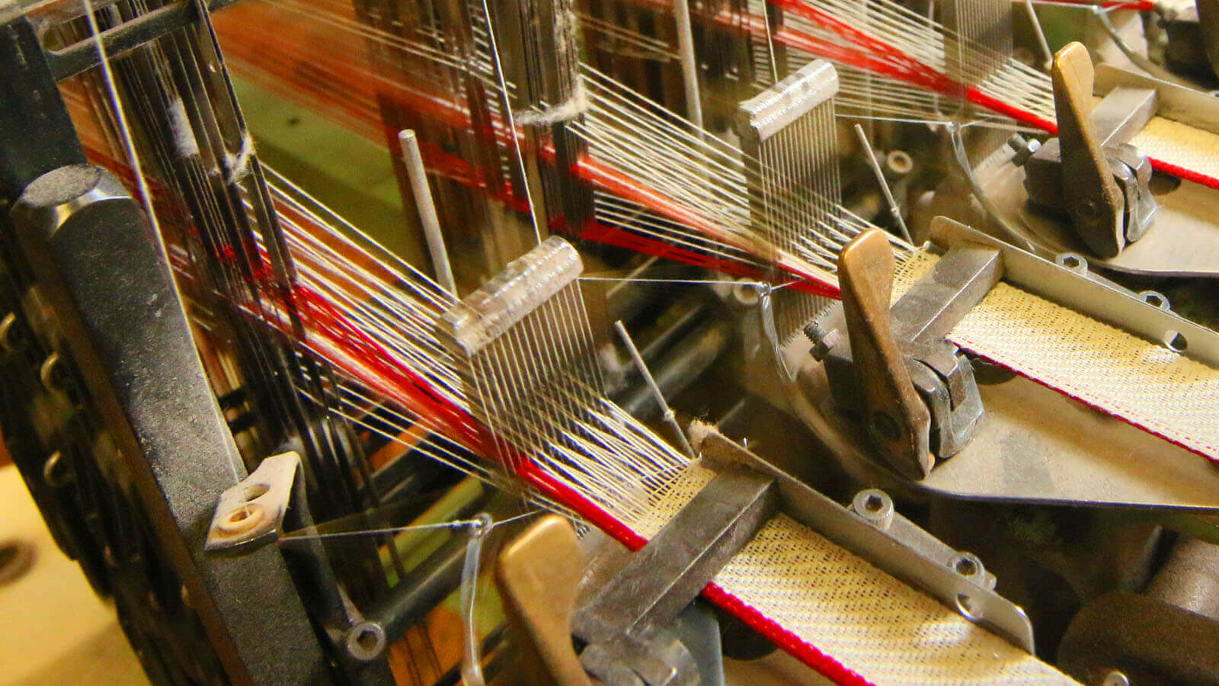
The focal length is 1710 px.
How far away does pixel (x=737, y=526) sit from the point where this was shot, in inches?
18.3 in
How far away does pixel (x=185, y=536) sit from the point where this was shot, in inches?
17.5 in
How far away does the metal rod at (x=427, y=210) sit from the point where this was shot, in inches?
19.6 in
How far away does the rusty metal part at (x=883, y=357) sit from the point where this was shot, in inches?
18.7 in
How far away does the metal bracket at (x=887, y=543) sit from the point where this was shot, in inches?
17.8 in
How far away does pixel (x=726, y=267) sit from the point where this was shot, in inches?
23.2 in
